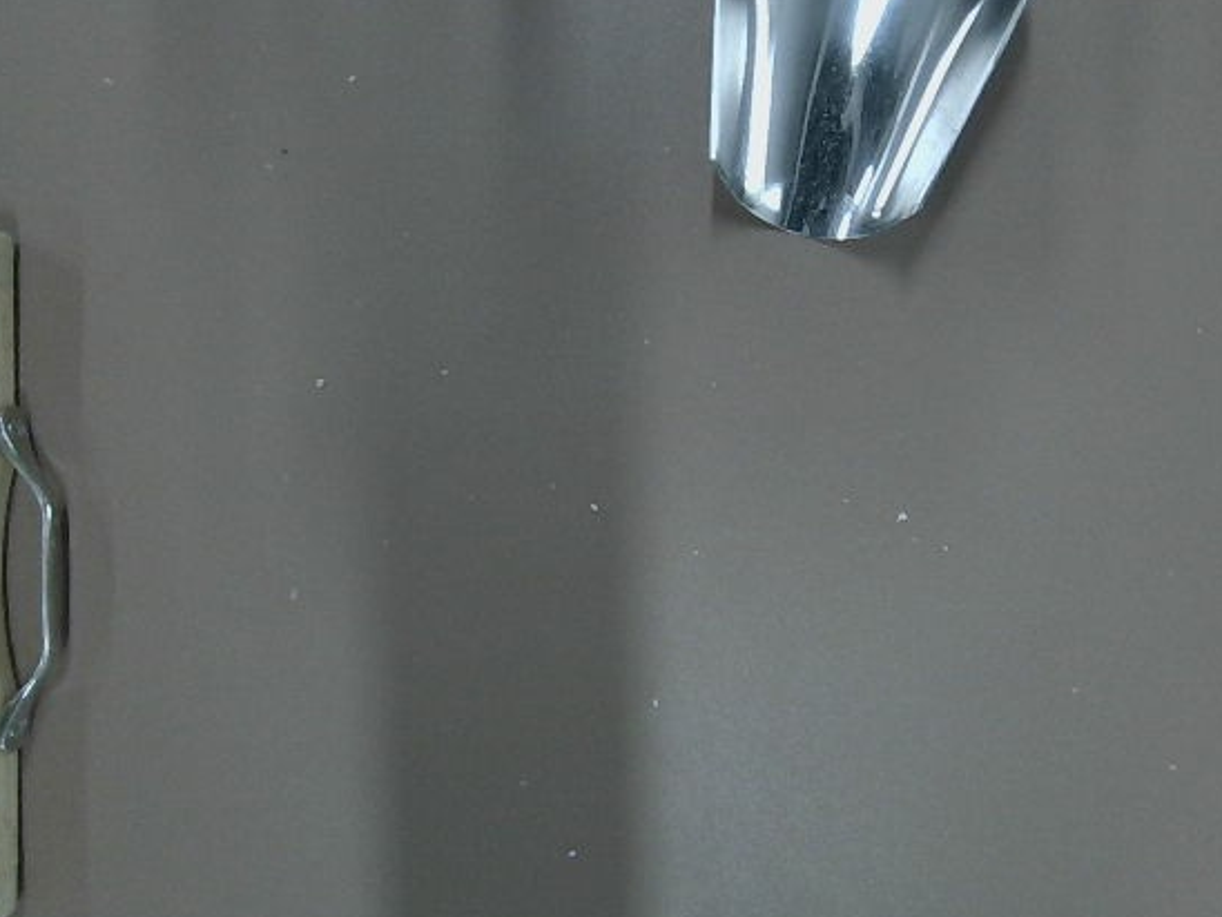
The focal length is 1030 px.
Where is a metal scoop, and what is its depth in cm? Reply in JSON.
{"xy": [877, 47], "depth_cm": 31.3}
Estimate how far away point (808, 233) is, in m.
0.329
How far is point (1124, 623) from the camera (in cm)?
33.7
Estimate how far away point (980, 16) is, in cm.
30.6
